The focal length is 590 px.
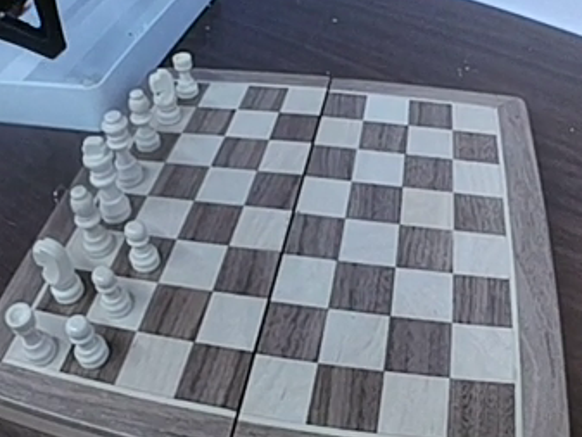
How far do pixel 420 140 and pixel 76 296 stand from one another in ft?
0.744

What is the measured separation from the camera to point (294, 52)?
501 mm

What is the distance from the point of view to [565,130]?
1.349 ft

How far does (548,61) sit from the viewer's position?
48.6 centimetres

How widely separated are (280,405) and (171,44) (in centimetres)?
37.5

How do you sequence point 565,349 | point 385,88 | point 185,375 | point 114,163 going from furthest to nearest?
point 385,88 → point 114,163 → point 565,349 → point 185,375

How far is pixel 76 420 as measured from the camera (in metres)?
0.240

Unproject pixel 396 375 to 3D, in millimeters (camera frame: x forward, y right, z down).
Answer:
(251, 46, 70)

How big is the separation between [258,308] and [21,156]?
0.816 feet

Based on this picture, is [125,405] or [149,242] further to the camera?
[149,242]

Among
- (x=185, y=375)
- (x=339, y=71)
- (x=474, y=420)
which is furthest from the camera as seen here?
(x=339, y=71)

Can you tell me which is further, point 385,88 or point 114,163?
point 385,88

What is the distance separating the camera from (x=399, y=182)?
0.340 metres

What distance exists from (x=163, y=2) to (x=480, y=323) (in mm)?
481

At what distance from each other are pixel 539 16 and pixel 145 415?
55.4 centimetres

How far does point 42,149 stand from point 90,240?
0.153 meters

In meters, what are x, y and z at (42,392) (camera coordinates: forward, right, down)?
(0.249, -0.116, 0.082)

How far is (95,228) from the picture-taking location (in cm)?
30.0

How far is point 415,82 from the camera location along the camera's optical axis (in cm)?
46.3

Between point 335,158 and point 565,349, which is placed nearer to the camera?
point 565,349

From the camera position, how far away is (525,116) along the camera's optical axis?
383 millimetres

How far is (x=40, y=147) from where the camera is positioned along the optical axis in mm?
421

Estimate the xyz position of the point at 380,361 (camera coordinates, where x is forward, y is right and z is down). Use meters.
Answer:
(0.256, 0.040, 0.064)
